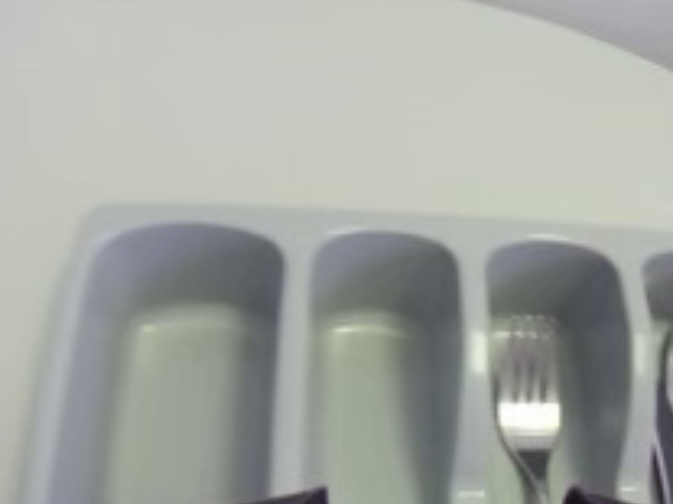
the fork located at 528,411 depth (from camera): 28.5 cm
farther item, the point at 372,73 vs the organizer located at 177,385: the point at 372,73
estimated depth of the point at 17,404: 29.3 cm
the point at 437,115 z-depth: 40.3 cm
